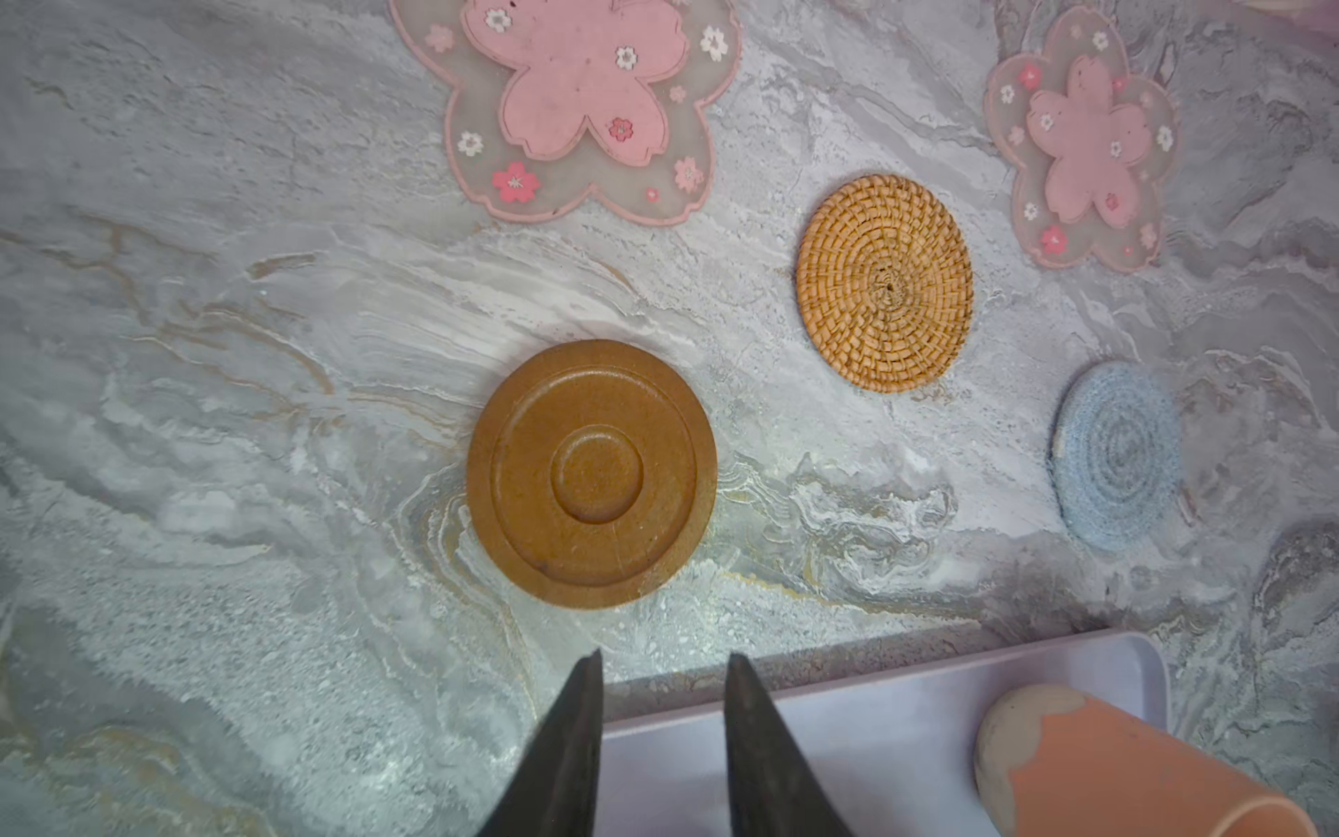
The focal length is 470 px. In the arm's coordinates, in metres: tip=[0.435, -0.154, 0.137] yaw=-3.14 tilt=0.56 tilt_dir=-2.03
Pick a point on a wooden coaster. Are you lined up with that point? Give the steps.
Wooden coaster: at (593, 448)
Going straight down, the gripper lands at: (594, 540)
Offset right in the picture ≈ 0.000 m
Offset up in the picture ≈ 0.037 m
Picture right, in the arm's axes = (cos(yaw), sin(yaw)) = (cos(-3.14), sin(-3.14)) = (-1.000, -0.002)
Picture up, in the arm's axes = (-sin(yaw), cos(yaw)) = (0.002, -1.000)
Move = offset right · picture right + offset up · picture up = 0.000 · (-1.000, -0.002) + 0.037 · (0.002, -1.000) = (0.000, -0.037) m
Target = tip + move = (0.435, -0.154) + (0.000, -0.037) = (0.435, -0.191) m
Distance to move = √(0.000² + (-0.037)²) = 0.037 m
Lined up (within 0.02 m)? 0.037 ≥ 0.02, so no
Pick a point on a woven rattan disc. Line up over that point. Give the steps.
Woven rattan disc: at (886, 263)
Going straight down, the gripper lands at: (594, 540)
Offset right in the picture ≈ 0.154 m
Offset up in the picture ≈ 0.127 m
Picture right, in the arm's axes = (cos(yaw), sin(yaw)) = (cos(-3.14), sin(-3.14)) = (-1.000, -0.002)
Picture up, in the arm's axes = (-sin(yaw), cos(yaw)) = (0.002, -1.000)
Move = offset right · picture right + offset up · picture up = 0.154 · (-1.000, -0.002) + 0.127 · (0.002, -1.000) = (-0.154, -0.127) m
Target = tip + move = (0.435, -0.154) + (-0.154, -0.127) = (0.281, -0.281) m
Distance to move = √((-0.154)² + (-0.127)²) = 0.200 m
Lined up already (within 0.02 m)? 0.200 ≥ 0.02, so no
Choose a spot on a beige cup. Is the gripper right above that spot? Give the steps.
Beige cup: at (1076, 768)
Going straight down, the gripper lands at: (594, 540)
Offset right in the picture ≈ 0.216 m
Offset up in the picture ≈ -0.102 m
Picture right, in the arm's axes = (cos(yaw), sin(yaw)) = (cos(-3.14), sin(-3.14)) = (-1.000, -0.002)
Picture up, in the arm's axes = (-sin(yaw), cos(yaw)) = (0.002, -1.000)
Move = offset right · picture right + offset up · picture up = 0.216 · (-1.000, -0.002) + (-0.102) · (0.002, -1.000) = (-0.216, 0.102) m
Target = tip + move = (0.435, -0.154) + (-0.216, 0.102) = (0.219, -0.052) m
Distance to move = √((-0.216)² + 0.102²) = 0.239 m
Lined up (within 0.02 m)? 0.239 ≥ 0.02, so no
